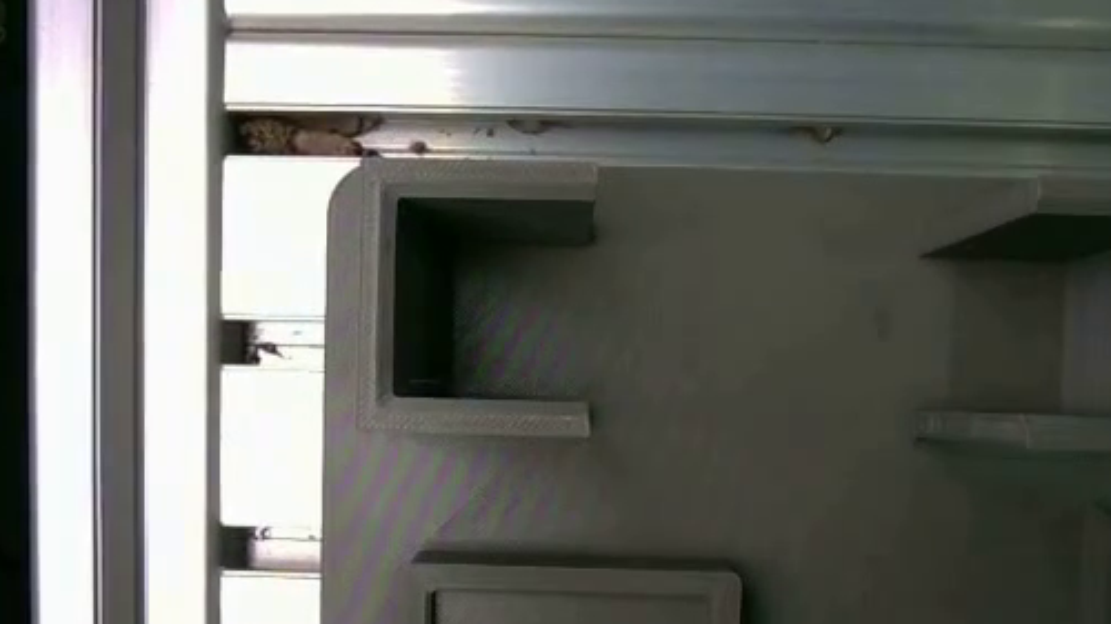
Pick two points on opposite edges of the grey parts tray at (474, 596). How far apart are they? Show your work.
Physical size: about 5.4 cm
Edges: (425, 605), (738, 620)
Size in pixels = sqrt((738 - 425)^2 + (620 - 605)^2) = 313 px
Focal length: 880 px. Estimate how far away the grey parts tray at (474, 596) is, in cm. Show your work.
Distance from the camera = focal length * physical size / size in pixels = 880 * 5.4 / 313 = 15.2 cm
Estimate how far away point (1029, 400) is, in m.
0.159
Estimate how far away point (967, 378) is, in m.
0.159
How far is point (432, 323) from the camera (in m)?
0.147
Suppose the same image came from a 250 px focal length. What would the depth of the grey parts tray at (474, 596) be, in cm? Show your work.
Distance from the camera = focal length * physical size / size in pixels = 250 * 5.4 / 313 = 4.3 cm
